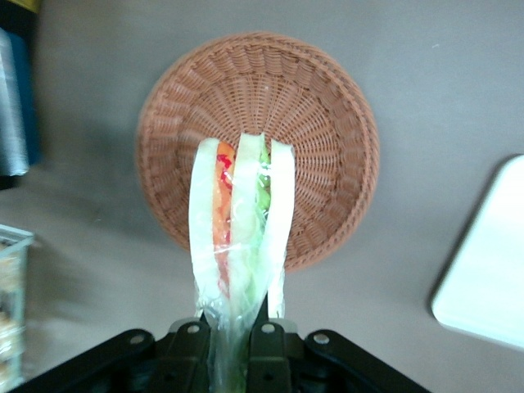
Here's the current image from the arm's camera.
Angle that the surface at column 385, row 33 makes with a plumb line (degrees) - 90 deg
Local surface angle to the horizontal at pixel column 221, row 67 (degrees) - 55 deg
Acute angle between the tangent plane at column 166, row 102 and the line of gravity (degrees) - 35 deg
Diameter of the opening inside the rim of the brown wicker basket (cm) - 26.6 centimeters
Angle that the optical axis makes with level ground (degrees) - 74 deg
